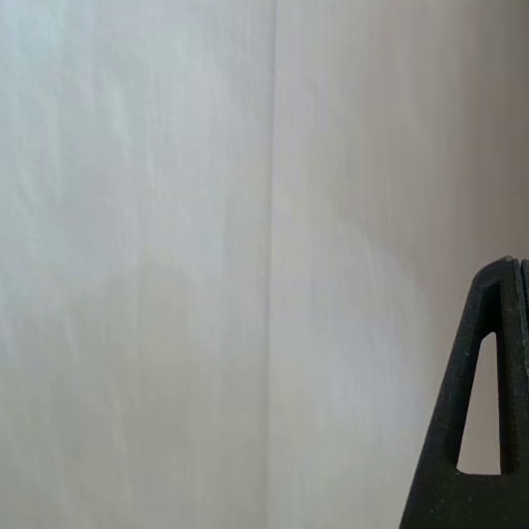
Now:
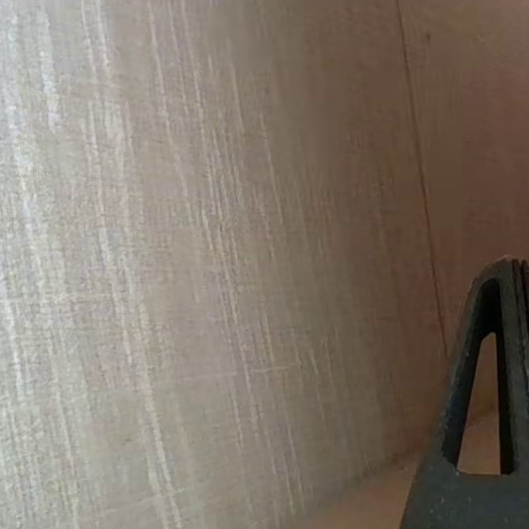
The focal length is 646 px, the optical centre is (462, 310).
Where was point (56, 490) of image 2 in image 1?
[417, 229]
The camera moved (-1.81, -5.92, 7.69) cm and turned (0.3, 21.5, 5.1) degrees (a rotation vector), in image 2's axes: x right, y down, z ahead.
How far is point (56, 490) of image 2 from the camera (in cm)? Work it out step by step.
In image 1: (417, 229)
Lens distortion: small
Without the rotation = (417, 229) rotated by (-0.3, -21.5, -5.1) degrees = (146, 240)
Shift in y = 240 - 490 = -250 px
Pixels from centre = 240 - 310 = -70 px
Depth = (focal length * move down - pixels from centre * move ahead) / shift = (646 * (-5.92) - (-70) * 7.69) / (-250) = (-3824.32 - (-538.3)) / (-250) = -3286.02 / (-250) = 13.1 cm
